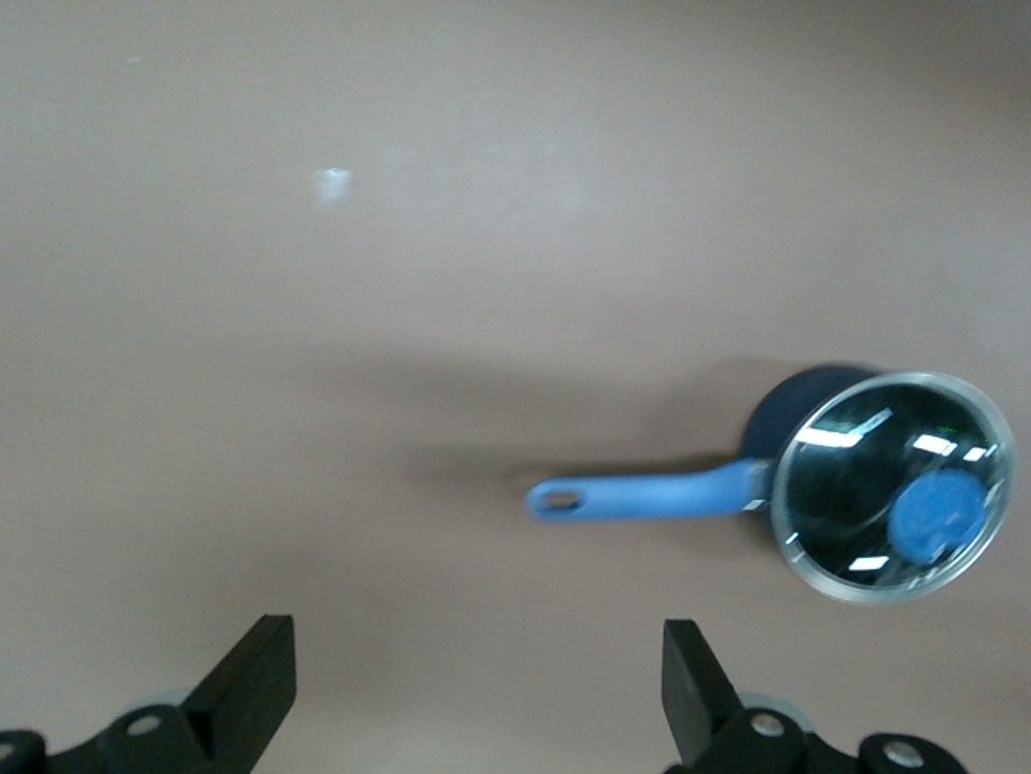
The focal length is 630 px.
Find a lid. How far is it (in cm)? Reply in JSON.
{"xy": [893, 482], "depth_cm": 44.1}
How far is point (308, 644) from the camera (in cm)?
54.1
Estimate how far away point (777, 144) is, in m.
0.47
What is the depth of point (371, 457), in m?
0.51
